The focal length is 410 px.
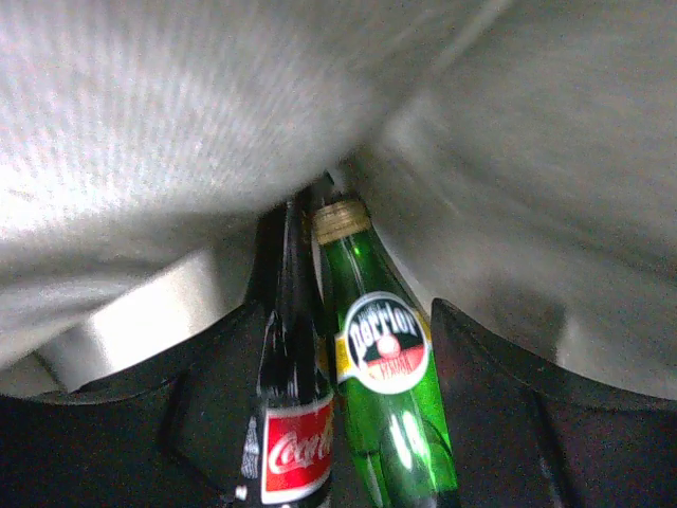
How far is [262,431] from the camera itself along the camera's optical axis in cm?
19.1

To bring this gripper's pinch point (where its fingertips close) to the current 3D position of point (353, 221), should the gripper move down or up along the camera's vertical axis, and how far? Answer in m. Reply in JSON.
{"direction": "up", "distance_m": 0.035}

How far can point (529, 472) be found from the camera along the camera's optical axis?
0.07m

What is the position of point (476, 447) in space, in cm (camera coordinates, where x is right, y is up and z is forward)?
(3.1, -4.5, 9.6)

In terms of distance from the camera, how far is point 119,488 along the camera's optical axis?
0.203ft

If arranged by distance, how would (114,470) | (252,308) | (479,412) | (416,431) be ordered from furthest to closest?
(416,431), (252,308), (479,412), (114,470)

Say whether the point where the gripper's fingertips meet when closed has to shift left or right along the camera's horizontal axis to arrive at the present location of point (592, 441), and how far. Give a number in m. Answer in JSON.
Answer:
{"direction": "right", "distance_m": 0.030}

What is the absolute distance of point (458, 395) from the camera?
111 millimetres

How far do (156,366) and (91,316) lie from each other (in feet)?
0.58

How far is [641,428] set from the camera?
0.04 m

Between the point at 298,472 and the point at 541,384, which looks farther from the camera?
the point at 298,472

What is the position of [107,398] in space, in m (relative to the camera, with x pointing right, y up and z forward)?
(-0.036, -0.022, 0.063)

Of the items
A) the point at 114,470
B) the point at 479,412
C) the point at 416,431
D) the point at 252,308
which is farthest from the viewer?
the point at 416,431

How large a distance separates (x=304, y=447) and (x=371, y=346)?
0.06m

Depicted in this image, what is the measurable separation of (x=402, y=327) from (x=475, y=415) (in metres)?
0.10

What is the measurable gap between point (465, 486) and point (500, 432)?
34 mm

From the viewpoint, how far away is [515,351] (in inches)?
3.65

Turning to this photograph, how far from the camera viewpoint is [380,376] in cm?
19.1

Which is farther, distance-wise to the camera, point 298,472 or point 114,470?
point 298,472

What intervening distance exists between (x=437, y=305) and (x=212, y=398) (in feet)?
0.25

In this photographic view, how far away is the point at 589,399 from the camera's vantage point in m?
0.06

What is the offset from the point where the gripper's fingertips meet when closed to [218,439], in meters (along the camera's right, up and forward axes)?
(-0.031, -0.025, -0.051)

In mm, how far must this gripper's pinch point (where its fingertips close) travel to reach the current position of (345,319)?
51

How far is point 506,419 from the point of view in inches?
3.05

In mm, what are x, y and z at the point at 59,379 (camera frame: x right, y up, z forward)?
(-165, -72, 238)

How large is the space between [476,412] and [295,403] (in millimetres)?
117

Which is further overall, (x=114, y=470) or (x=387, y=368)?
(x=387, y=368)
